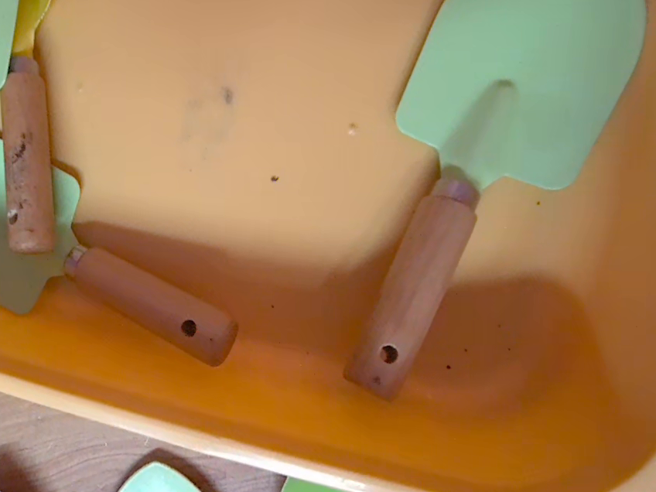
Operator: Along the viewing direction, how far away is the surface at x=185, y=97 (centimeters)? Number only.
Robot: 24.4
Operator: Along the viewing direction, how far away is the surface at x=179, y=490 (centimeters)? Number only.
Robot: 24.8
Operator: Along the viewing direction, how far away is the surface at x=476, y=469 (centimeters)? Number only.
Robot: 21.0
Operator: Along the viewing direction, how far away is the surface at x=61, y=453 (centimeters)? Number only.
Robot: 24.7
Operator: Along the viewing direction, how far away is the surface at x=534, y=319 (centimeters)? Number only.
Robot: 26.0
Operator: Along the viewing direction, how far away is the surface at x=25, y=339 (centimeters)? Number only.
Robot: 20.8
